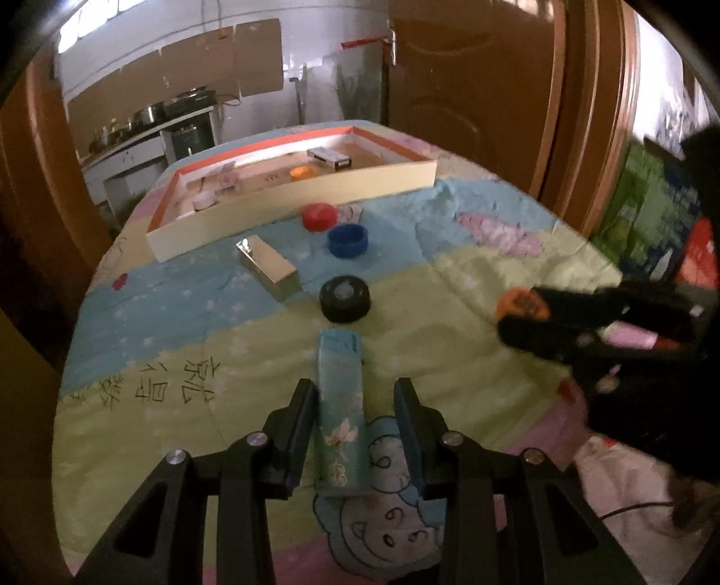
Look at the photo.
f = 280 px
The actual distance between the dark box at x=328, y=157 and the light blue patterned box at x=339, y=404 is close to 31.9 cm.
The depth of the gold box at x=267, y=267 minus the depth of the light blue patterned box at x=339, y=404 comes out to 5.7 cm.
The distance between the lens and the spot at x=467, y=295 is 17.1 cm.
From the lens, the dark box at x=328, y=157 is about 31.8 cm away.
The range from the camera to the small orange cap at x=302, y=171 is 28.5 cm.
